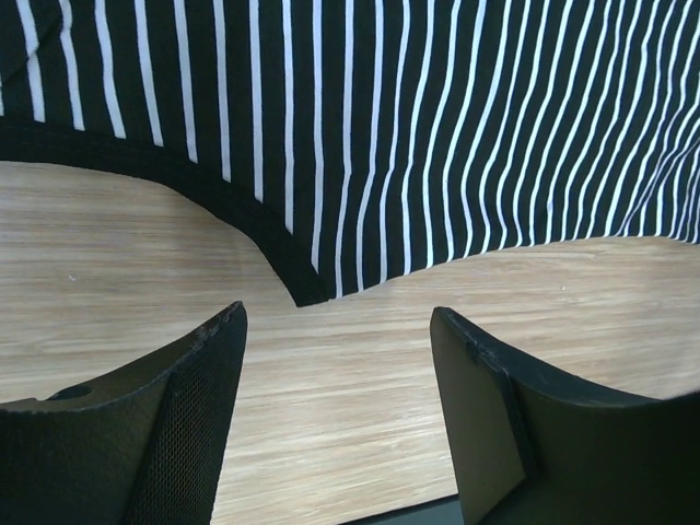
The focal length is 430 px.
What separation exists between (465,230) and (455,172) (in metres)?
0.026

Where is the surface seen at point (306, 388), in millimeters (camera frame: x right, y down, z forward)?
(-20, 55, 190)

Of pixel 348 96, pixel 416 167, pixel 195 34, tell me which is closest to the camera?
pixel 195 34

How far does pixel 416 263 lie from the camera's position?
0.594ft

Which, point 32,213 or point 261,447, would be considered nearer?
point 32,213

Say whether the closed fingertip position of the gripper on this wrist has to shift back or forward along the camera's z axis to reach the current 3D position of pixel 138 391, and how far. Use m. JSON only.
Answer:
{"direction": "back", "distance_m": 0.074}

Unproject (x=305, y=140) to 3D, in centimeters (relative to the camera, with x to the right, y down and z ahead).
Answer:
(-1.5, -4.2, 14.3)

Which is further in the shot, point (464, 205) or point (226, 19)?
point (464, 205)

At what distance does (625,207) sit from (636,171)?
0.018 metres

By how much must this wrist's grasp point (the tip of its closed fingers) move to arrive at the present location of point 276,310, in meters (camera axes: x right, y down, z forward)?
(-0.026, -0.001, 0.018)

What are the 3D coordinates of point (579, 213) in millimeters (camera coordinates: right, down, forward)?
(110, -25, 206)

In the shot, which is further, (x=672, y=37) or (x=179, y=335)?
(x=672, y=37)

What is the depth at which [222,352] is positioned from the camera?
0.386 ft

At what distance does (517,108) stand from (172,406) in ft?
0.528

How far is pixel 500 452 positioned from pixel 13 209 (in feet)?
0.467

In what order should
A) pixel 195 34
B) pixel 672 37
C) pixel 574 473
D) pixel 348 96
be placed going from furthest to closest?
pixel 672 37, pixel 348 96, pixel 195 34, pixel 574 473

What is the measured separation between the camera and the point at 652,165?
0.695ft

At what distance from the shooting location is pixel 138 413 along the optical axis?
70mm

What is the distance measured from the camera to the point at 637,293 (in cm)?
25.5

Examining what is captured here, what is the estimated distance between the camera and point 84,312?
0.140 metres

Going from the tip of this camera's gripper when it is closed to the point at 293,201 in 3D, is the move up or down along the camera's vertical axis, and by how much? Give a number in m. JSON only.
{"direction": "up", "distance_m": 0.040}

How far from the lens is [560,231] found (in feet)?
0.675

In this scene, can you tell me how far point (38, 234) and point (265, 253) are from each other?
0.224 feet

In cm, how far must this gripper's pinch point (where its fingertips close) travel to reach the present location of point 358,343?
4.5

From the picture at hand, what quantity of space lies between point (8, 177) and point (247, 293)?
7.9 cm

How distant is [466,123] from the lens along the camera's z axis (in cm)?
16.4

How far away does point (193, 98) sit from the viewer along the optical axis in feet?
0.411
